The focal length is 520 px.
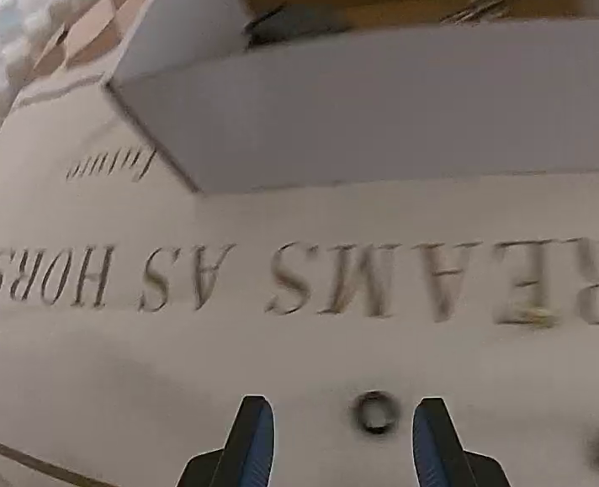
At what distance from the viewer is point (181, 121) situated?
0.586 ft

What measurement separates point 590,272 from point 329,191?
10.0 cm

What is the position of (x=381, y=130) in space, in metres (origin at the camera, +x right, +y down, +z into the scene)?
(0.027, -0.037, 0.168)

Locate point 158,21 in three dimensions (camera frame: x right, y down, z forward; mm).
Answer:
(-57, -89, 190)

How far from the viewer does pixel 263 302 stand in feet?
0.606

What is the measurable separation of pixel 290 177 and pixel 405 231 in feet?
0.165

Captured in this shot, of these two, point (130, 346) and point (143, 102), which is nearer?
point (143, 102)

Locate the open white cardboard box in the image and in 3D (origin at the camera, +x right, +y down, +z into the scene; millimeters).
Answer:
(414,113), at (36, -41, 157)

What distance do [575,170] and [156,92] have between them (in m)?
0.148

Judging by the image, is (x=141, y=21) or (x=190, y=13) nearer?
(x=141, y=21)

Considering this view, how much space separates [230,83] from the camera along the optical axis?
15.7 centimetres

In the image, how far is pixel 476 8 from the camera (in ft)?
0.726

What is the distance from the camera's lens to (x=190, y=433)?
0.169 metres

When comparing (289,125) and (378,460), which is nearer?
(378,460)

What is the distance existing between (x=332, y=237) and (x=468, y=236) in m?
0.049

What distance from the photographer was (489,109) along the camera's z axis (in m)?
0.149

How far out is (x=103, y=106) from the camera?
0.290 m

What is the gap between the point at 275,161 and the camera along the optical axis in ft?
0.629
